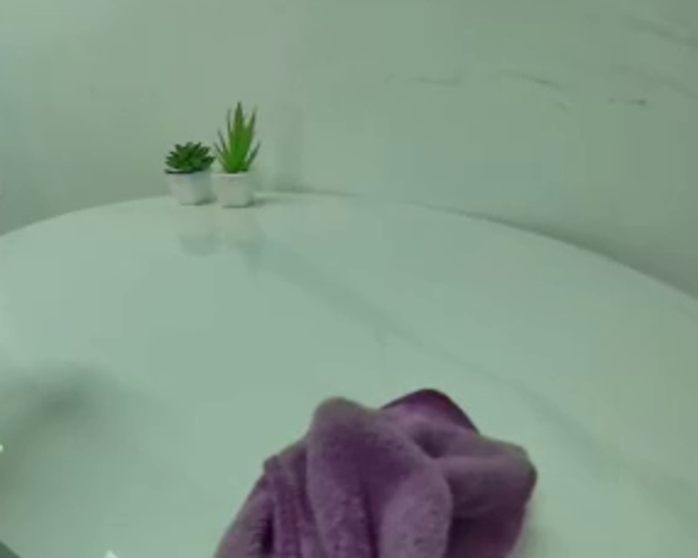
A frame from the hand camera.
### Depth of the worktop @ (329, 302) minus depth of the spot at (108, 431) in millimetres? Answer in JSON.
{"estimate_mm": 122}

### How far off is the spot at (566, 162) from whoever took this picture in millimetres? Answer in JSON.
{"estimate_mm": 429}

### Is the distance from the camera to the spot at (157, 133) smaller than the distance from the camera to the spot at (527, 241)? Answer in JSON.
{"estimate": false}

### how far away is the spot at (60, 512) from the camera in this shot
In millimetres, please. Answer in JSON.
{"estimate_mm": 103}

### how far away is the spot at (106, 285) from the camera in this shot
In millimetres, please. Answer in JSON.
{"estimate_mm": 296}

### Tell me the distance between the camera and the spot at (373, 157). In millimetres, please. Answer in JSON.
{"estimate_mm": 534}

### distance from the worktop @ (329, 302) to the spot at (527, 241) in millimetres? Answer in JSON.
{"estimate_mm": 285}

### Q: distance between the spot at (157, 133) and the spot at (60, 512) in millimetres? Answer in JSON.
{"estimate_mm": 741}

